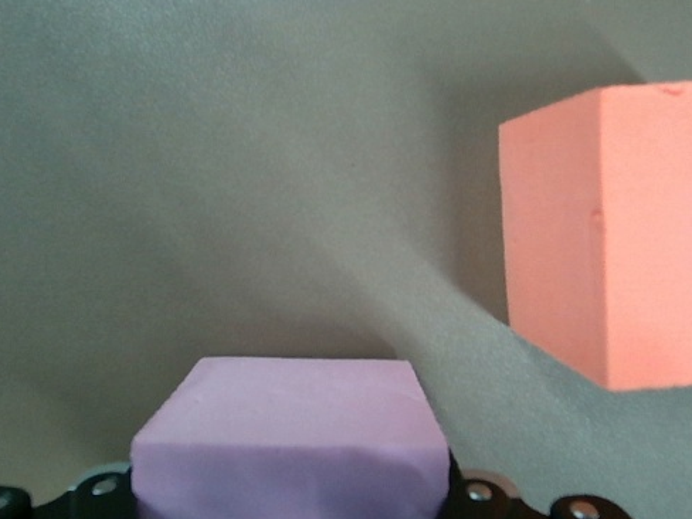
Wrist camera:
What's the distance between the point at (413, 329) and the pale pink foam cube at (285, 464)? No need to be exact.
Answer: The distance separating the point at (413, 329) and the pale pink foam cube at (285, 464) is roughly 74 mm.
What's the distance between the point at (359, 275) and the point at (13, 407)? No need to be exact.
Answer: The distance separating the point at (359, 275) and the point at (13, 407) is roughly 111 mm.
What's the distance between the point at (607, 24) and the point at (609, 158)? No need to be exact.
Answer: The distance separating the point at (607, 24) and the point at (609, 158) is roughly 83 mm.
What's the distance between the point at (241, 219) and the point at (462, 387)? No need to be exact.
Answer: The distance separating the point at (241, 219) and the point at (462, 387) is roughly 85 mm.
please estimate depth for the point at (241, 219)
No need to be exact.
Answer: The estimated depth of the point at (241, 219) from the camera is 162 mm.
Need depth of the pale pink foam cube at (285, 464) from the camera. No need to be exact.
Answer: Relative to the camera, the pale pink foam cube at (285, 464) sits at a depth of 105 mm.
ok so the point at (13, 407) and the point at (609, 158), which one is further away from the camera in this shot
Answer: Measured from the camera, the farther of the point at (13, 407) and the point at (609, 158) is the point at (13, 407).
